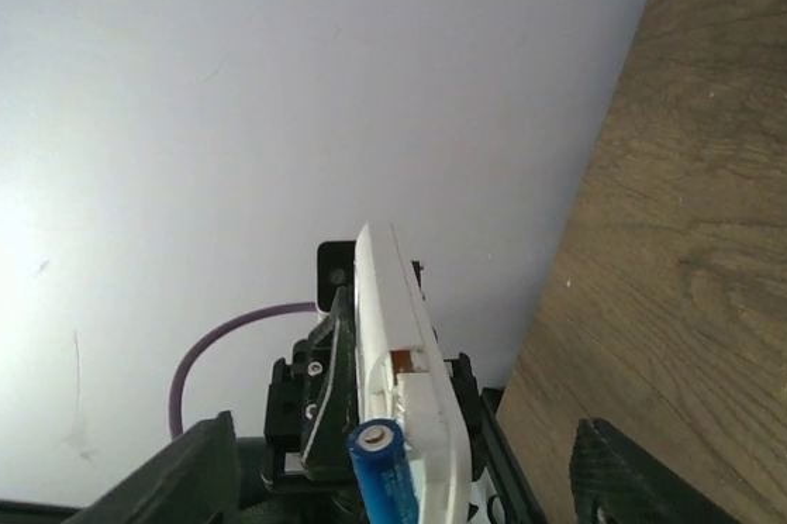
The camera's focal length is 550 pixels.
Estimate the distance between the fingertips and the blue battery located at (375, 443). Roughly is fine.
1 cm
